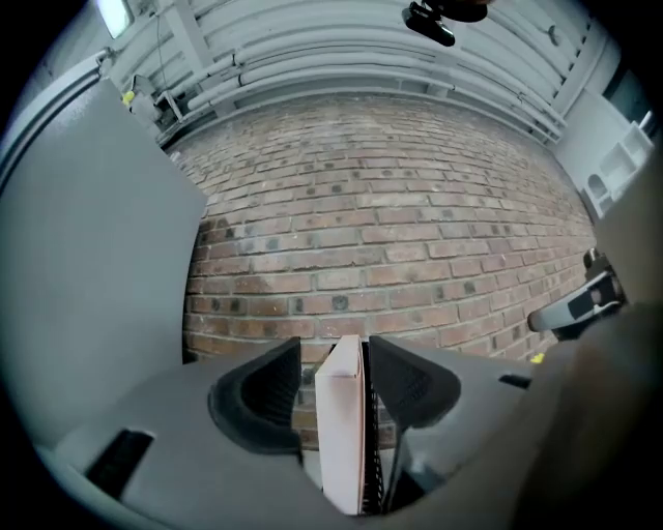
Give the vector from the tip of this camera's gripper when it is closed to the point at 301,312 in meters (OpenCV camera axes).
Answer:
(-0.086, 0.069, 0.260)

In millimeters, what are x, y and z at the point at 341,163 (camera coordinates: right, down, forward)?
(27, -363, 513)

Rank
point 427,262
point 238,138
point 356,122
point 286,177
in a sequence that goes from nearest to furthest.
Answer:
point 427,262, point 286,177, point 356,122, point 238,138

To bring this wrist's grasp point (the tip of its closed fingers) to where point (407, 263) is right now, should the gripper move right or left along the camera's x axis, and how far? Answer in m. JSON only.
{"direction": "right", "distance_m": 0.185}

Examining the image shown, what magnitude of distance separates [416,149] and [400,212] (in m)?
0.37

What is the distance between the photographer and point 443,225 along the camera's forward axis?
16.26 inches

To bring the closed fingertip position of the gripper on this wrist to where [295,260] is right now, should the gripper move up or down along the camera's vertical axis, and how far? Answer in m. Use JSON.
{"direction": "up", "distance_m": 0.059}

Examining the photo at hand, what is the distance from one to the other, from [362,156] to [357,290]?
489mm

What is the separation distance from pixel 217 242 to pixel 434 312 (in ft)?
2.23

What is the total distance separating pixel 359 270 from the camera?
39.1 centimetres

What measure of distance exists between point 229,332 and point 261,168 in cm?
60.2

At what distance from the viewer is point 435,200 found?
0.44 metres

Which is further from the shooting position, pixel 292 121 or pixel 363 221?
pixel 292 121

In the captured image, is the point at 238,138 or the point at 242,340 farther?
the point at 238,138

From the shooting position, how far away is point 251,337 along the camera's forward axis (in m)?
0.36

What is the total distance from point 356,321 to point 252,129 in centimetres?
108.5

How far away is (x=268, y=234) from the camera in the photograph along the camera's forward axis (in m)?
0.44

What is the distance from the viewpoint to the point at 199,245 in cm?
45.5

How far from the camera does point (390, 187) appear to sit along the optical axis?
0.47 meters

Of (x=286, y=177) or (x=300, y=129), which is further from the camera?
(x=300, y=129)

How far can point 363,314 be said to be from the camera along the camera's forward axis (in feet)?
1.18

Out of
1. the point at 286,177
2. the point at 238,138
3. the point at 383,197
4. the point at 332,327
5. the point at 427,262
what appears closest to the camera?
the point at 332,327

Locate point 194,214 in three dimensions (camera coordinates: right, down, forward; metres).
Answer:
(-0.426, -0.146, 0.373)

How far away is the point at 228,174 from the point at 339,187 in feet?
1.66

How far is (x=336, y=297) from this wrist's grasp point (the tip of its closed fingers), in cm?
26.8

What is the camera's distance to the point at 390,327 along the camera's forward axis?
1.130 ft

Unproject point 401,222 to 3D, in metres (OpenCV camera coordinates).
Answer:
(0.195, -0.118, 0.425)
